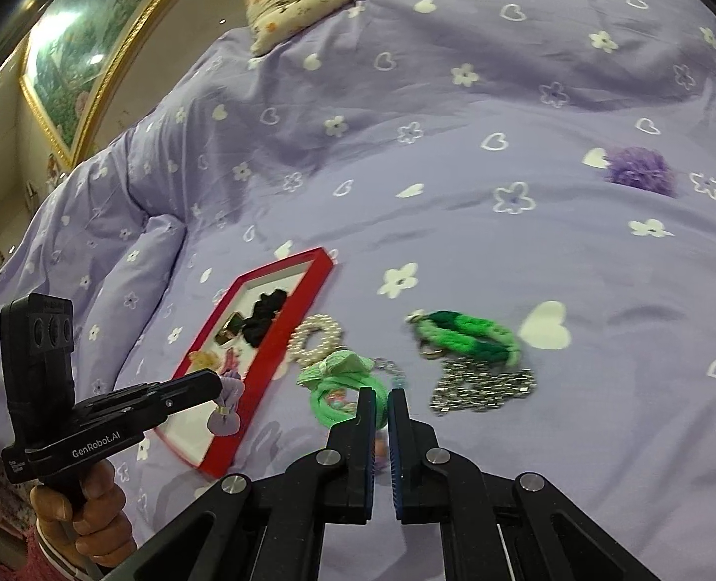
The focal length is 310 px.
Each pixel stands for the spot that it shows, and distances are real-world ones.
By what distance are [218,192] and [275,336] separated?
1.692ft

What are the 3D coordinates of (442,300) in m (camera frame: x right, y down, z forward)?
(0.068, 0.008, 0.241)

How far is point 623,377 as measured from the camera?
0.390ft

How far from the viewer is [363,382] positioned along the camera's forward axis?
0.445 feet

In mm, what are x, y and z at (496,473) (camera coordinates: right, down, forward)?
(71, 93, 126)

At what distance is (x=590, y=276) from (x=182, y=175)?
0.859 metres

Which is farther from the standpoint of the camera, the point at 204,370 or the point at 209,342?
the point at 209,342

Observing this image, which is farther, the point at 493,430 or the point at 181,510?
the point at 181,510

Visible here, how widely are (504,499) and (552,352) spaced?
0.438 ft

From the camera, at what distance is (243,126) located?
54.2 cm

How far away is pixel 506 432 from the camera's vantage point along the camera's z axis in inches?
5.58

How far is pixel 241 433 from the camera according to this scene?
0.801 feet

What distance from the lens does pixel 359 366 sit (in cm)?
13.7

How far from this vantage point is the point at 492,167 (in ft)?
1.072

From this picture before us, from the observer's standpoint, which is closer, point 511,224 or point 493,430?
point 493,430

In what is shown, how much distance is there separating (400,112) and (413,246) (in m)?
0.294

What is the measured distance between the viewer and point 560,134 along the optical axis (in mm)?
296
